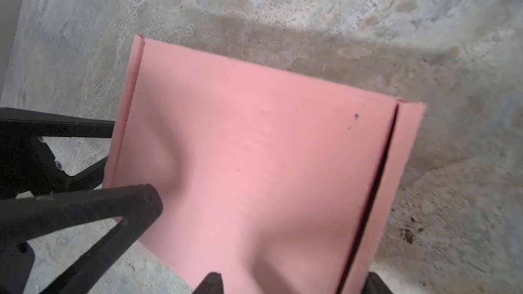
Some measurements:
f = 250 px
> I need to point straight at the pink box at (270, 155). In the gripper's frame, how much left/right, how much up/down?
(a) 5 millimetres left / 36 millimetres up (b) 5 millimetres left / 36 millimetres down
a
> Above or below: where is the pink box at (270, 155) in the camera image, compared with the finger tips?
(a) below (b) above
b
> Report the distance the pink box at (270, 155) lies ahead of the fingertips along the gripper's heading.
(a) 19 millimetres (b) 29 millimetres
b
